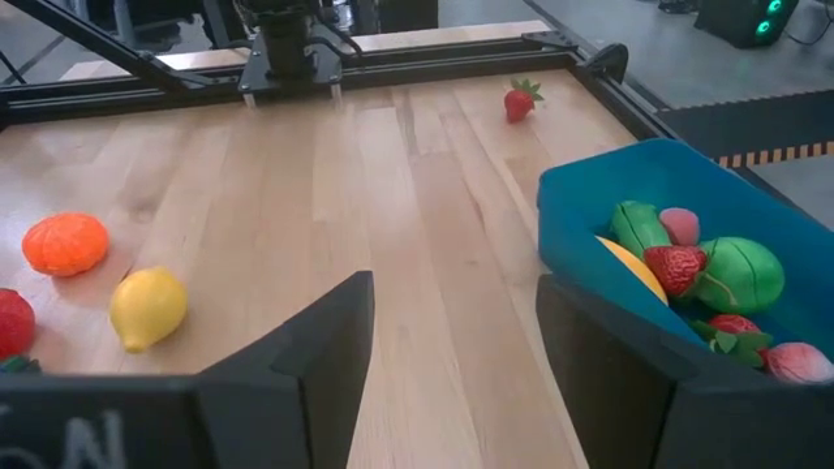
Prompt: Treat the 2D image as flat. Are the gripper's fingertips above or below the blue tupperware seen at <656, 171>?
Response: below

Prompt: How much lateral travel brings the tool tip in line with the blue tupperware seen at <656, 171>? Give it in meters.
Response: 0.178 m right

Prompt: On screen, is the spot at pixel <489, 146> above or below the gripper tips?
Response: above

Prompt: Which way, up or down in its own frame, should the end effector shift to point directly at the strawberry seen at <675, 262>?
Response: down

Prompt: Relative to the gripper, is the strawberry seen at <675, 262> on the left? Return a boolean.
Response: false

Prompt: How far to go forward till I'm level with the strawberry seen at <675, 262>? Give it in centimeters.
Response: 14.0 cm

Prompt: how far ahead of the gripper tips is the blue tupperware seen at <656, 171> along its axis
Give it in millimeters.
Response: 233 mm

